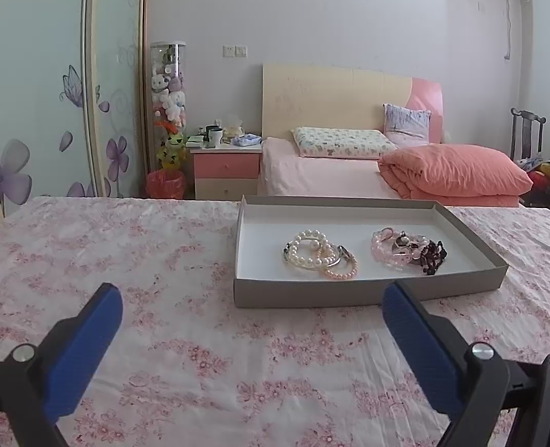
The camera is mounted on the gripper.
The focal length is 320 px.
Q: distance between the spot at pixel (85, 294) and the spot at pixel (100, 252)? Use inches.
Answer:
about 3.4 in
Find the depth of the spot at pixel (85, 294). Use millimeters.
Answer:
about 286 mm
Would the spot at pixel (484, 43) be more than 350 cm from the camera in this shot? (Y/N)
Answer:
N
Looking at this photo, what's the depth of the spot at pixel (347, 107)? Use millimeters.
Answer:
about 2182 mm
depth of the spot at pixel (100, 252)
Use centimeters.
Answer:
about 36.0 cm
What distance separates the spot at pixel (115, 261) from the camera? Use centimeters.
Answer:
about 34.6 cm
